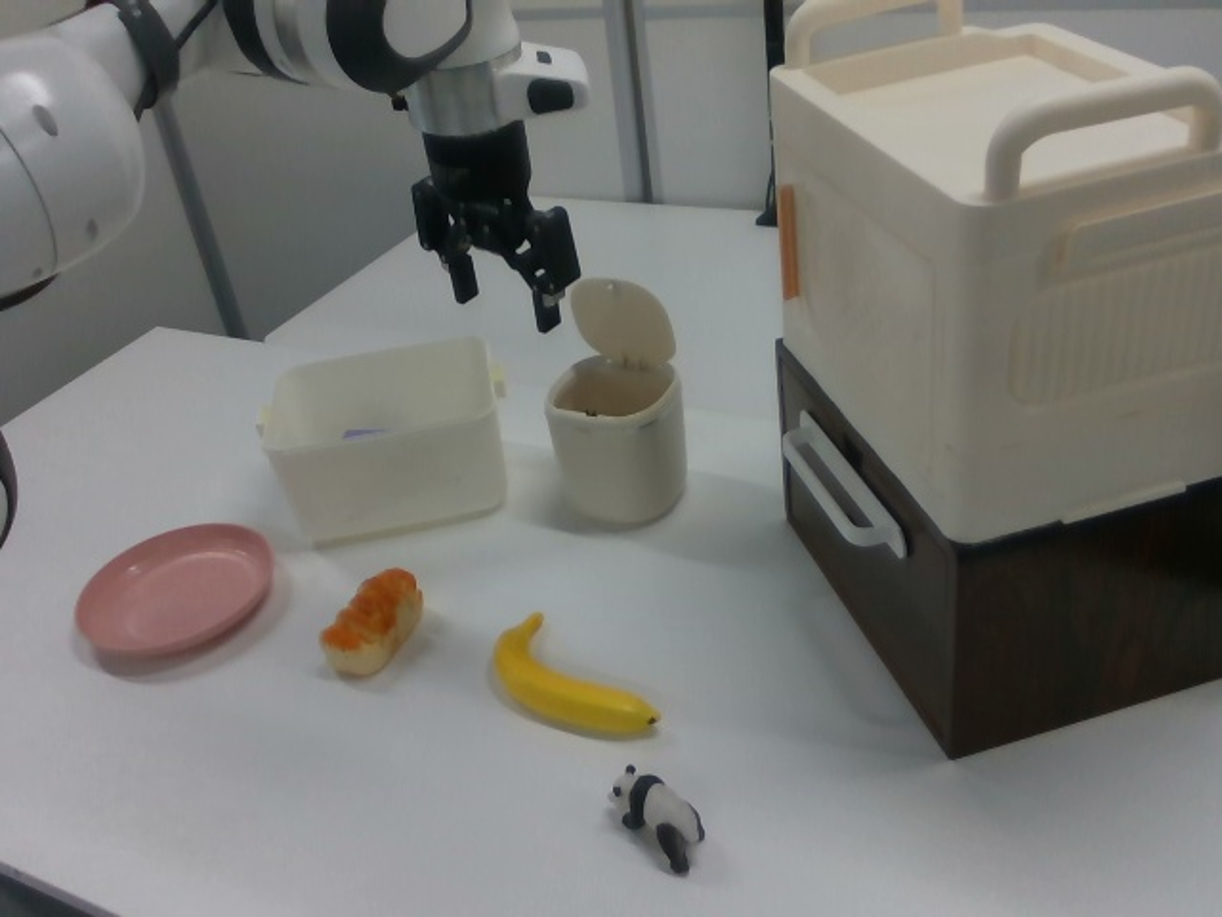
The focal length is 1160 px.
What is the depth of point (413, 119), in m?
0.819
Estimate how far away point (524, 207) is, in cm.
86.3
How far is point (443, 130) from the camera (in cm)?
80.5
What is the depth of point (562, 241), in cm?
85.9
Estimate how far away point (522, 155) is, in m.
0.844
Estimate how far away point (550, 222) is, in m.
0.845
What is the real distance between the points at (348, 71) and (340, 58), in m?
0.010
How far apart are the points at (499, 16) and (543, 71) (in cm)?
4.6
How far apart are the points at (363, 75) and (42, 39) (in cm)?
18.7
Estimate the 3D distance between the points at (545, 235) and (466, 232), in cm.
8.5
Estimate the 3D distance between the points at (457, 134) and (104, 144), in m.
0.307
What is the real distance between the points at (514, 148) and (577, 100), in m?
0.058
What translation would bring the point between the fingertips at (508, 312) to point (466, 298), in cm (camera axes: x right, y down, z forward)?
-3.7, -1.4, 2.0
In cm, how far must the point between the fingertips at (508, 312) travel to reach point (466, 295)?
4.4
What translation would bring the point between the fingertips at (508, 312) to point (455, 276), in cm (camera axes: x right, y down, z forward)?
-4.4, -3.0, 0.0
